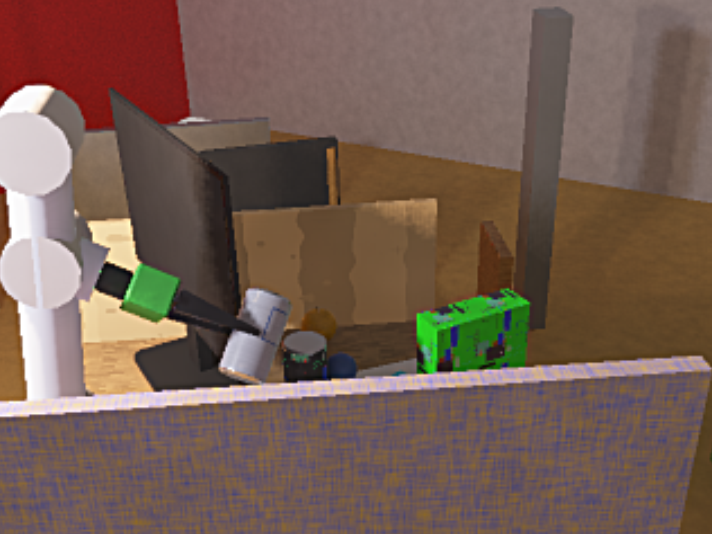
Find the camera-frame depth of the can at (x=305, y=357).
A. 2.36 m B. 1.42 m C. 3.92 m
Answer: B. 1.42 m
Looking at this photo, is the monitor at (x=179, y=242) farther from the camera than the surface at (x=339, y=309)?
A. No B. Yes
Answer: A. No
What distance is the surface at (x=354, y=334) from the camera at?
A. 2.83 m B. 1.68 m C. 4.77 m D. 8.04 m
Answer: B. 1.68 m
